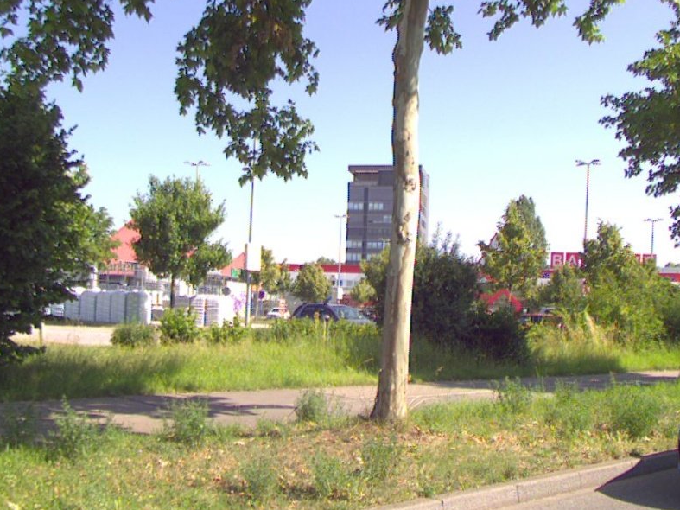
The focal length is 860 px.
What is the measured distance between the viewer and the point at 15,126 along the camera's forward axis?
483 inches

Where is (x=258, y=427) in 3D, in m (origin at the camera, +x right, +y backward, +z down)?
(-0.96, -9.95, 1.96)

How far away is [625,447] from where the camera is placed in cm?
886

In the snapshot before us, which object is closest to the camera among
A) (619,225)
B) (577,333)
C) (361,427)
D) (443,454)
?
(443,454)

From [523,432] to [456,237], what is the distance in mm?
13814

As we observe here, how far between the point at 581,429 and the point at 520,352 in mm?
13537

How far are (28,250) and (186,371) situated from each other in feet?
11.2

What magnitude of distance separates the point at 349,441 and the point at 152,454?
198 cm

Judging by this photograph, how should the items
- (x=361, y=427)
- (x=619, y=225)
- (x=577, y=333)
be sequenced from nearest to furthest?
(x=361, y=427), (x=577, y=333), (x=619, y=225)

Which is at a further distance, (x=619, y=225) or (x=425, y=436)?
(x=619, y=225)

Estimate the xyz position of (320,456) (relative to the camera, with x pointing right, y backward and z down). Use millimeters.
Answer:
(-177, -7642, 1753)

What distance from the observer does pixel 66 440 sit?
298 inches

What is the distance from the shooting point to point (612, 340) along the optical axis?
2773 centimetres

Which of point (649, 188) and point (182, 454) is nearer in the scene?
point (182, 454)

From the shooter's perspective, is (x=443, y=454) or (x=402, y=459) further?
(x=443, y=454)

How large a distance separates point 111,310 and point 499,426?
117ft

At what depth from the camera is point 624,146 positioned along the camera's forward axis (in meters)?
19.0

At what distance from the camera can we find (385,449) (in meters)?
7.18

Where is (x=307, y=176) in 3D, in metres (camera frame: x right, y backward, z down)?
(-0.49, -12.72, -1.10)

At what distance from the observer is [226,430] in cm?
889

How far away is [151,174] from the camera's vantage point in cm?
4106

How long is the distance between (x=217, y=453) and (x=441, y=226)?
15.7 meters

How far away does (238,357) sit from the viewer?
16.9m
